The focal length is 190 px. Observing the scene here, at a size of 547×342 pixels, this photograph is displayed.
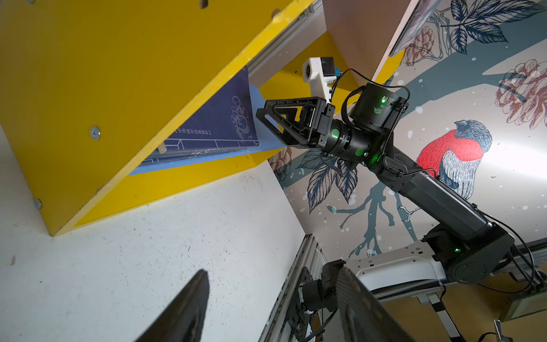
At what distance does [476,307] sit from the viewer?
675mm

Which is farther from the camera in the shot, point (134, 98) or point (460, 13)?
point (460, 13)

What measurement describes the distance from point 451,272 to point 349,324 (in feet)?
1.427

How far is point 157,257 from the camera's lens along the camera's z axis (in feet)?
0.938

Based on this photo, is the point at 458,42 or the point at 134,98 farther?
the point at 458,42

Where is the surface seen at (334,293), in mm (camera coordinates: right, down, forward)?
(147, 279, 454)

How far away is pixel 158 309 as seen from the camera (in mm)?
256

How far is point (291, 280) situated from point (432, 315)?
2.141 feet

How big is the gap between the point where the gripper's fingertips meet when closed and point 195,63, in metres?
0.119

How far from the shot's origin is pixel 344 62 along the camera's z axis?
52.7 cm

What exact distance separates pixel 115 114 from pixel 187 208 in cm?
25.3

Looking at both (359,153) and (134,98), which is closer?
(134,98)

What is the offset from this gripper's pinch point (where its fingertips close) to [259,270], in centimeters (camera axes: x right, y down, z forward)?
(-3.0, 18.0, 36.2)

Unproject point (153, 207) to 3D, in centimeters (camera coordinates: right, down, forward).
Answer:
(-19.4, 6.3, 31.4)

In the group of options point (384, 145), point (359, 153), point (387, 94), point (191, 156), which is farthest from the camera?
point (359, 153)

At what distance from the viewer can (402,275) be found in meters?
0.414

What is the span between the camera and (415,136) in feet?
2.115

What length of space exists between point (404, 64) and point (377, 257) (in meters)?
0.575

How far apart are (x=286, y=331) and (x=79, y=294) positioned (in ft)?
1.311

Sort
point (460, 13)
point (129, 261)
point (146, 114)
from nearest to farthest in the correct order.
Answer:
point (146, 114) → point (129, 261) → point (460, 13)

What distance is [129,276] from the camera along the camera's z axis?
0.247 meters

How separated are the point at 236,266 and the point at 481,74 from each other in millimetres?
837

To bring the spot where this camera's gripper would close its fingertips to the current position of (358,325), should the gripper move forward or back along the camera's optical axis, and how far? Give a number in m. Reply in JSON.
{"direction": "back", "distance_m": 0.020}

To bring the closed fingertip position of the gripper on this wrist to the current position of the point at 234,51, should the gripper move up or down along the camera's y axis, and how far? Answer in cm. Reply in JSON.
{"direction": "up", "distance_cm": 11.0}

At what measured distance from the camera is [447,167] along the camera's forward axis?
0.624m

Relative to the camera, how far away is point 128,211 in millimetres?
281

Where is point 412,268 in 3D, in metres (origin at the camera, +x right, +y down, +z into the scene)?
(0.293, 0.200, 0.404)
